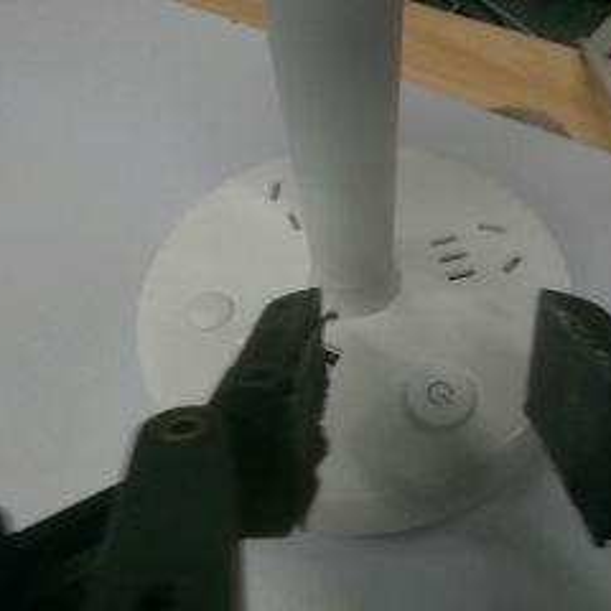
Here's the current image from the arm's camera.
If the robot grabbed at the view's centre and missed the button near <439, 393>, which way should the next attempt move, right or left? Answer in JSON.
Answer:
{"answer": "right"}
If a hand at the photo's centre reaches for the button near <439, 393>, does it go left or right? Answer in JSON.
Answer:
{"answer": "right"}
